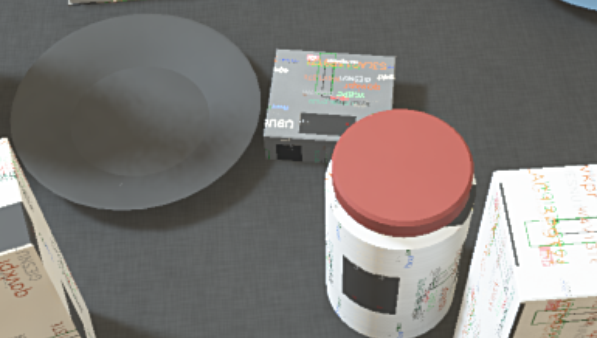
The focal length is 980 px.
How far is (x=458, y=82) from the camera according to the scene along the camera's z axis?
72.4 centimetres

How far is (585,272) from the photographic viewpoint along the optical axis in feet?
1.344

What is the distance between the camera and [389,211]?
0.499 m

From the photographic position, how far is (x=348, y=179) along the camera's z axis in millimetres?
511

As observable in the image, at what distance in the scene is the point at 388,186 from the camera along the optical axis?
0.508 metres

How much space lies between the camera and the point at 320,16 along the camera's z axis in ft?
2.510
